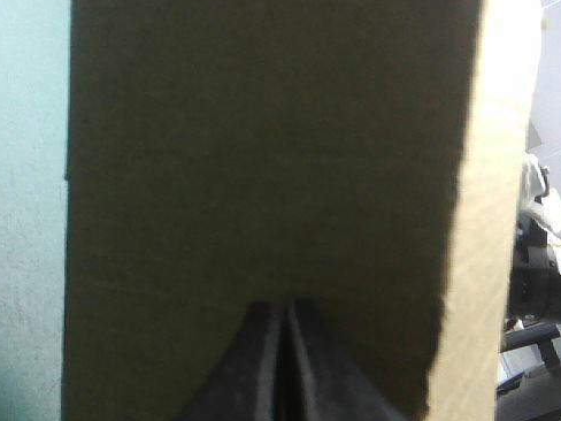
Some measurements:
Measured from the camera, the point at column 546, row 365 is 45 in away.
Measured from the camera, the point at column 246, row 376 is 3 in away.
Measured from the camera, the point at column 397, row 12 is 4 in away.
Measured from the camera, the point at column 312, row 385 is 3 in away.
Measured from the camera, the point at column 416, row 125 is 4 in away.
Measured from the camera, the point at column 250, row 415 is 3 in away.
